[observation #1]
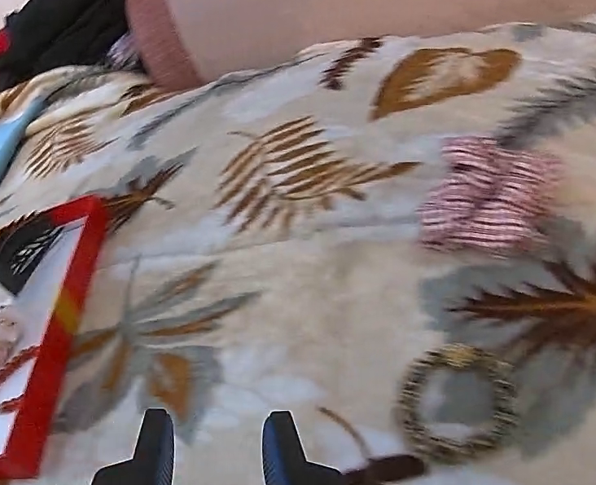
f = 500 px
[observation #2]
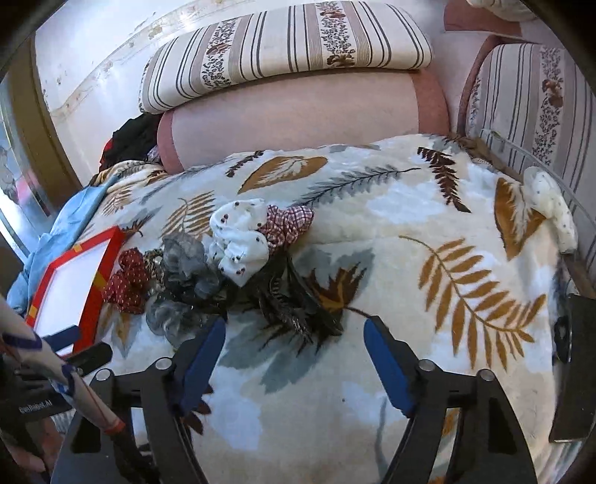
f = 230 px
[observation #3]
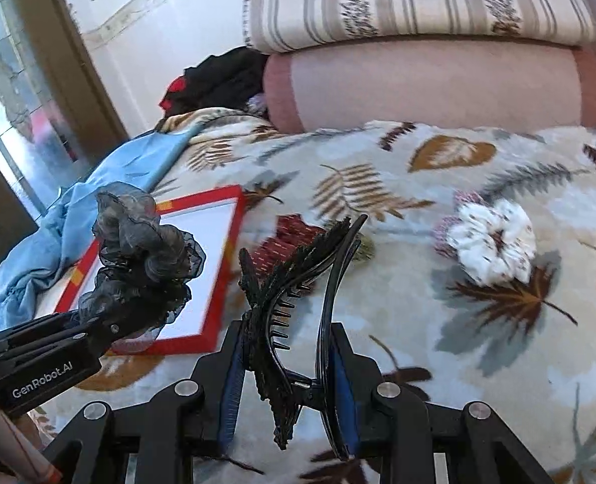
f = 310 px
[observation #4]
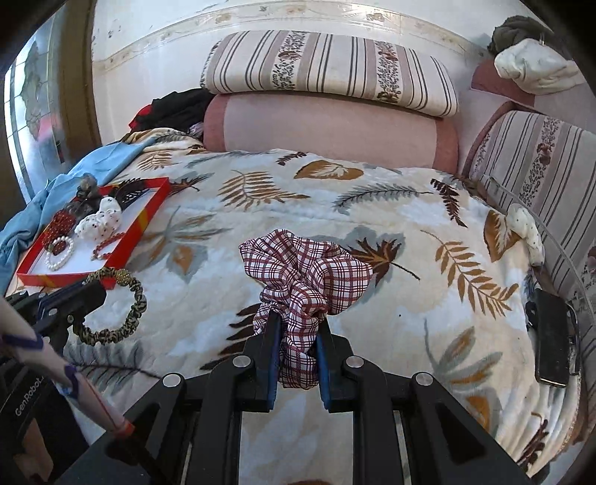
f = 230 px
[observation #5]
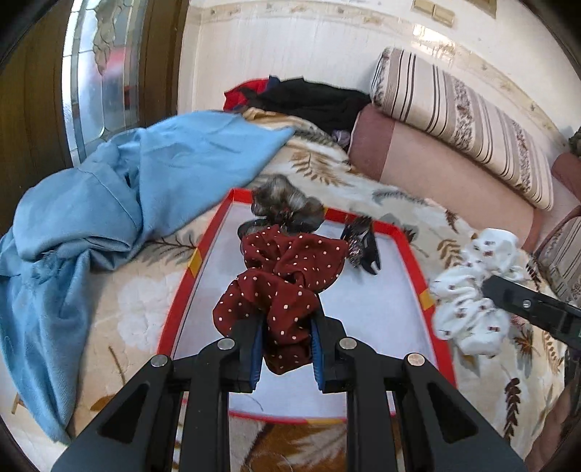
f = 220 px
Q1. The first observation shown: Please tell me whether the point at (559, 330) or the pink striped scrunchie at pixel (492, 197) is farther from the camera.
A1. The pink striped scrunchie at pixel (492, 197).

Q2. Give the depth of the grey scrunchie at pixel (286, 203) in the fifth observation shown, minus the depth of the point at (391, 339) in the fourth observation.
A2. 0.057 metres.

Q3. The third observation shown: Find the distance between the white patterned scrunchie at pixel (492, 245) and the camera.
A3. 0.231 metres.

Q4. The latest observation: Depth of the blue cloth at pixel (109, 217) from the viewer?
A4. 0.185 metres.

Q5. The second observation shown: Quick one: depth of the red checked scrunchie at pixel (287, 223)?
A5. 0.230 metres.

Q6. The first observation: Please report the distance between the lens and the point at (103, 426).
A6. 0.267 metres.

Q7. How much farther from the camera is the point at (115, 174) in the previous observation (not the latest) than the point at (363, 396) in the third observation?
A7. 0.385 metres.

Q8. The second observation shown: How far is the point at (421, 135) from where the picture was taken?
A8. 0.400 metres.

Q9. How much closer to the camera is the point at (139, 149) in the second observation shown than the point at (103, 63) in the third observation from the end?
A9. 0.420 metres.

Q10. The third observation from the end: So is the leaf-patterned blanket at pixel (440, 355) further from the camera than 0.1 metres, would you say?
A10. Yes.

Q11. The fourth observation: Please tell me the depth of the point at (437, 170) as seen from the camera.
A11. 0.541 metres.

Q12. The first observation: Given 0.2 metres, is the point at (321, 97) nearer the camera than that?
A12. No.

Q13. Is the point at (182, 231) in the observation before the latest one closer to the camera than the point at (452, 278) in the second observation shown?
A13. No.

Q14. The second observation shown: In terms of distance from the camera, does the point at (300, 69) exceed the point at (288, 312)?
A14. Yes.

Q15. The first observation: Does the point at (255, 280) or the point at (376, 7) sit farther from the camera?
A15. The point at (376, 7).

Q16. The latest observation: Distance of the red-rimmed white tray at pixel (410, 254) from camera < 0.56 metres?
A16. Yes.

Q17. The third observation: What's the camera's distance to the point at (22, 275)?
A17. 0.392 metres.

